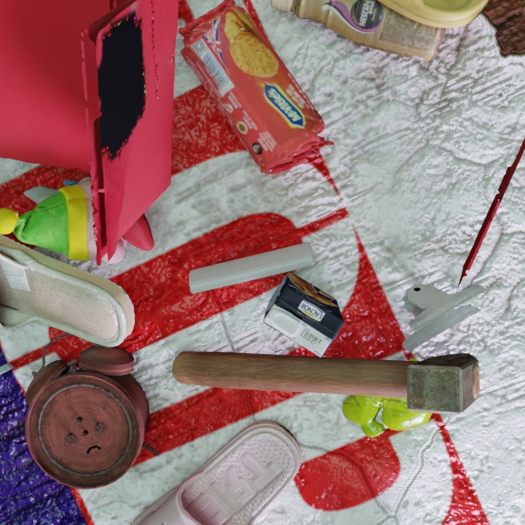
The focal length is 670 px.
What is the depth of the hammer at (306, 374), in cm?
63.7
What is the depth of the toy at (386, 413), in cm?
68.4
